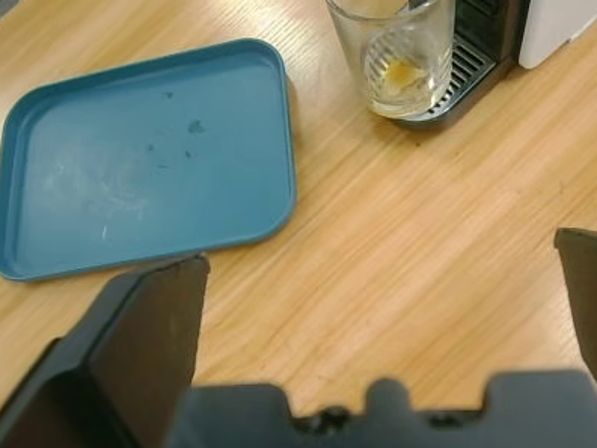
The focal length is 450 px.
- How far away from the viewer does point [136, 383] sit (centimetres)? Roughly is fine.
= 9
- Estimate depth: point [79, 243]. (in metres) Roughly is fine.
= 0.37
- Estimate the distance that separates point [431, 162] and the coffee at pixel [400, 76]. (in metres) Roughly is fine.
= 0.07
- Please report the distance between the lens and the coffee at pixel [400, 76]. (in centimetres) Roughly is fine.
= 27
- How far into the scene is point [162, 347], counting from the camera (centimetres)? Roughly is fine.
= 10
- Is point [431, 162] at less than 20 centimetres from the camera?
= no
